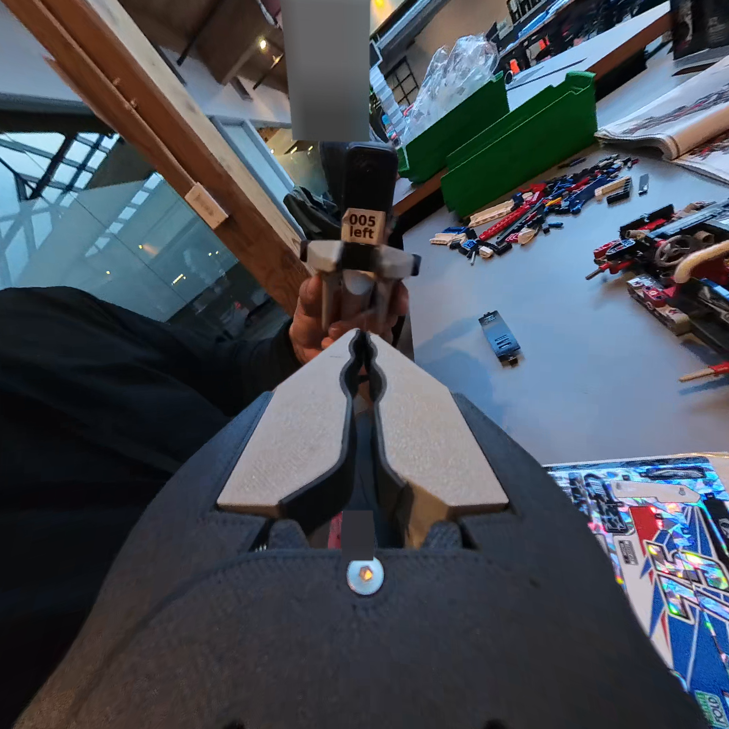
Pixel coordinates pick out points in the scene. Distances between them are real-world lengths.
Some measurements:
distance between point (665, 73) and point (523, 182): 326 mm
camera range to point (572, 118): 548 mm
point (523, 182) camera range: 638 mm
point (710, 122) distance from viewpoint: 361 mm
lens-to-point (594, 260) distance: 324 mm
